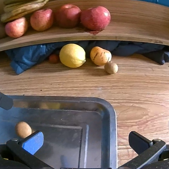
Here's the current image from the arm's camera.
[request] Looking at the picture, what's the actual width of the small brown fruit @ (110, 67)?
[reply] 2.9 cm
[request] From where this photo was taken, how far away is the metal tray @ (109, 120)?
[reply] 20.4 cm
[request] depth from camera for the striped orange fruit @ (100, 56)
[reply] 26.7 cm
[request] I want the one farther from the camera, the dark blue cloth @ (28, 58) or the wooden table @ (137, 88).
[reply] The dark blue cloth
